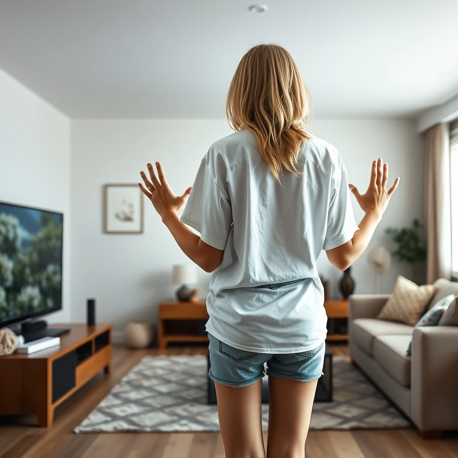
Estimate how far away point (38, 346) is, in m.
3.223
